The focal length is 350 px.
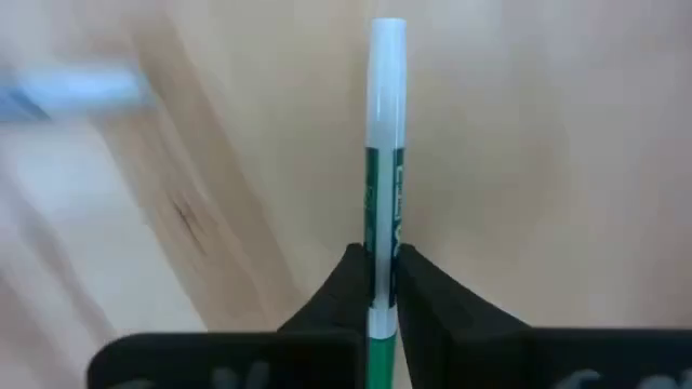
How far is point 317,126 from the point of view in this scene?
0.350ft

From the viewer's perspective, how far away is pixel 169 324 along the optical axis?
128mm

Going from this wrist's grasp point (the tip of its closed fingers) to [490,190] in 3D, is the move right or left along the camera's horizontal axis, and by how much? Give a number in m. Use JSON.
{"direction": "right", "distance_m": 0.034}

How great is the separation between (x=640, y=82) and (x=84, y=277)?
0.626 ft

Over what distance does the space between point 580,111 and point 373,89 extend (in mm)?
64

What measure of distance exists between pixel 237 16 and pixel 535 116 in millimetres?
91

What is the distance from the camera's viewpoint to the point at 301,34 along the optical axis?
0.10m

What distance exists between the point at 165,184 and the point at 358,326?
0.09m

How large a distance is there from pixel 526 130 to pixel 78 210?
0.15m

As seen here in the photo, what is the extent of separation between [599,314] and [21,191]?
0.20 m

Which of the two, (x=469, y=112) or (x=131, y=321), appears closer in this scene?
(x=469, y=112)

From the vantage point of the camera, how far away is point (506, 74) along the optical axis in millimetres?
100

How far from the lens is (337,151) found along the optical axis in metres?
0.11

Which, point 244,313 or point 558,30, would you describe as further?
point 244,313

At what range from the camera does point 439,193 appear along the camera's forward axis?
11.1 cm

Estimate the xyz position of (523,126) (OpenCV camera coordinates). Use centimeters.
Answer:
(5.3, -2.1, 10.4)

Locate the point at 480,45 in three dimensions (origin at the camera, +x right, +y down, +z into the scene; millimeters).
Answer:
(38, -42, 98)

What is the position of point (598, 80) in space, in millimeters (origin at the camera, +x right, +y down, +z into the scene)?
(72, -33, 100)

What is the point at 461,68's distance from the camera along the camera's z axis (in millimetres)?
100

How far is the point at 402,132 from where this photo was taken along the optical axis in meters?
0.09

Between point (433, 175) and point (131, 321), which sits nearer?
point (433, 175)

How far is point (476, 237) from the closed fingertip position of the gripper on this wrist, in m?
0.03

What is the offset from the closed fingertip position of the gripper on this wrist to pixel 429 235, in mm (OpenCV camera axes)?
(16, -6, 6)

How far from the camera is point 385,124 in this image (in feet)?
0.28

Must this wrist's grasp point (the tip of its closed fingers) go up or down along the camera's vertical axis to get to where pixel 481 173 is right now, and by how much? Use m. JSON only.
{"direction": "up", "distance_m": 0.026}
